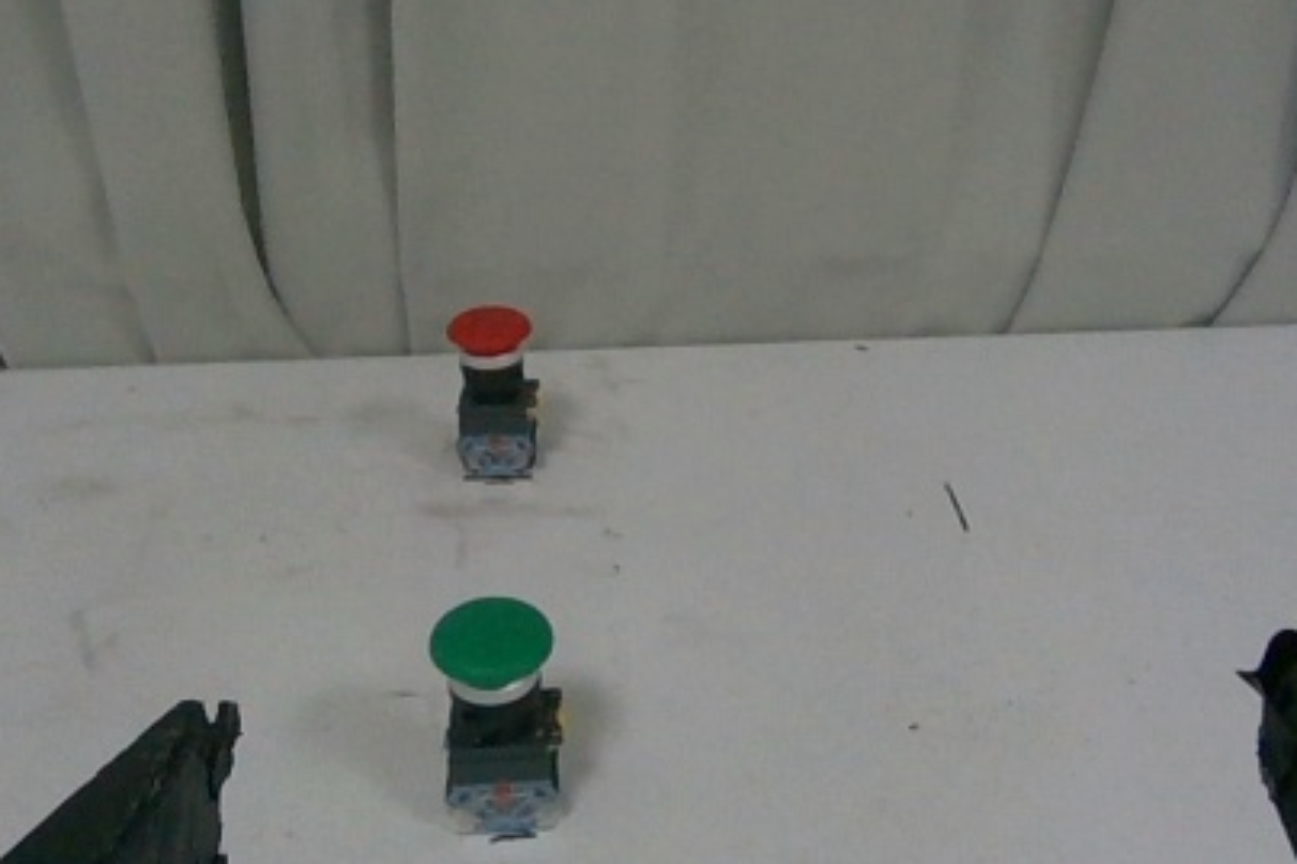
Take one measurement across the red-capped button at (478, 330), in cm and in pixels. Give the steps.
Actual size ≈ 3.8 cm
Edges: (447, 330), (531, 330)
Size in the image = 531 - 447 = 84 px
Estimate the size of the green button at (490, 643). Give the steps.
Actual size ≈ 3.6 cm
Edges: (431, 643), (550, 643)
Size in the image = 550 - 431 = 119 px
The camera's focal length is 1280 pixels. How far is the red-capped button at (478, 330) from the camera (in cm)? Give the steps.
Distance = focal length × actual size / size in the image = 1280 × 3.8 / 84 = 57.9 cm
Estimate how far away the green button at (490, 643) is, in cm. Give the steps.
Distance = focal length × actual size / size in the image = 1280 × 3.6 / 119 = 38.7 cm
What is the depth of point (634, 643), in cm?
50.3
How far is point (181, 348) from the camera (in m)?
0.71
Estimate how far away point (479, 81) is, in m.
0.61
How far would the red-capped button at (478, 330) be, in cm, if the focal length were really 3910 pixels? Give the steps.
Distance = focal length × actual size / size in the image = 3910 × 3.8 / 84 = 176.9 cm
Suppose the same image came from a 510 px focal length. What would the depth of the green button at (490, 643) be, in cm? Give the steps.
Distance = focal length × actual size / size in the image = 510 × 3.6 / 119 = 15.4 cm
